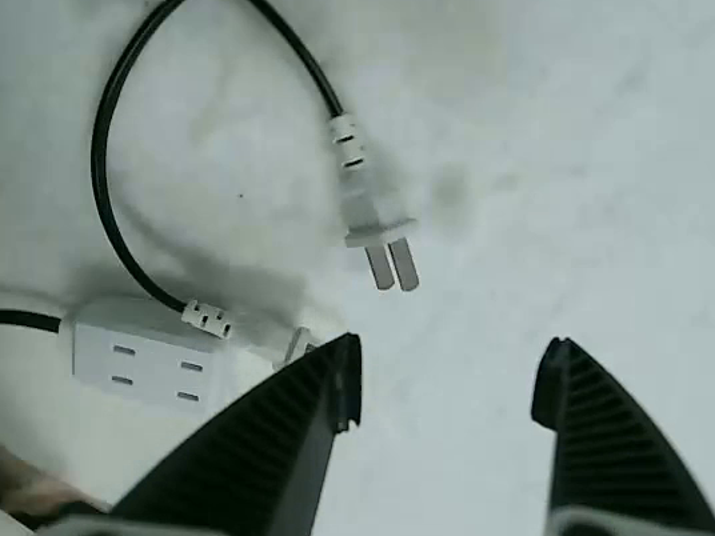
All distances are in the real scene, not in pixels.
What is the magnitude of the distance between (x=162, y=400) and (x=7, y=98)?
102 mm

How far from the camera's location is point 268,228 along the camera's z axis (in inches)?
7.63

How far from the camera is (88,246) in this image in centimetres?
20.1

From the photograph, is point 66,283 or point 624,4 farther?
point 66,283

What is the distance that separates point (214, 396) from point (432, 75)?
0.400 feet

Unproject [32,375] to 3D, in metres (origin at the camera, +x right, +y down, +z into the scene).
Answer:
(-0.117, 0.039, 0.226)

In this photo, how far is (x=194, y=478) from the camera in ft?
0.30

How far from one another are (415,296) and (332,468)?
8.2cm

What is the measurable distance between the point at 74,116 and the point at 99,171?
0.02 meters

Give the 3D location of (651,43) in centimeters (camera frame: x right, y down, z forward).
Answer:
(8.1, -6.2, 16.2)

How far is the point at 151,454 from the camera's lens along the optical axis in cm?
24.0

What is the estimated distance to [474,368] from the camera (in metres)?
0.21

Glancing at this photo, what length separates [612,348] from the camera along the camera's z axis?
0.20m

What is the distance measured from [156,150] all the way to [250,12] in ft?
0.16

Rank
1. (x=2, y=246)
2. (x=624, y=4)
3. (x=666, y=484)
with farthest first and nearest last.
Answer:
(x=2, y=246) > (x=624, y=4) > (x=666, y=484)

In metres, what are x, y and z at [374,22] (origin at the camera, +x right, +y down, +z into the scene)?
(0.005, -0.068, 0.166)

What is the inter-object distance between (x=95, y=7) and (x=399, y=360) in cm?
14.2

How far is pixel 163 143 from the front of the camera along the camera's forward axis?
0.18m

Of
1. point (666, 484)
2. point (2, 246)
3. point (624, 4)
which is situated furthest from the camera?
point (2, 246)

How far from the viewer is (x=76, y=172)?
19.1 cm

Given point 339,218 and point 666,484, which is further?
point 339,218

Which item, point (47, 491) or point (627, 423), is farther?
point (47, 491)

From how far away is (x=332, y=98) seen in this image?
0.17 metres
